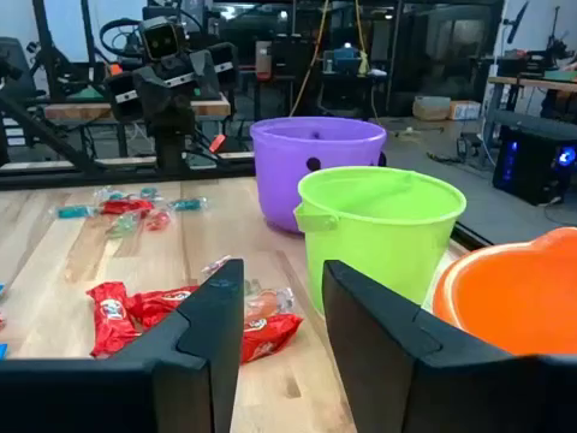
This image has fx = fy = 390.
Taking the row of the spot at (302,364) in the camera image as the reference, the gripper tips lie above it.
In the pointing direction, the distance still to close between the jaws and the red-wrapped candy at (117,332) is 17.7 centimetres.
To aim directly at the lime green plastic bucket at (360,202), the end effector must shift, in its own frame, down.
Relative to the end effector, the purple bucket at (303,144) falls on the right.
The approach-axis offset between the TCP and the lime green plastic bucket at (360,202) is 31.5 centimetres.
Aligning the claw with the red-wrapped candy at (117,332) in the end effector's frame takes 12.7 centimetres to the left and 15.2 centimetres down.
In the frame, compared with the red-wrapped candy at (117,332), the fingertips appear higher.
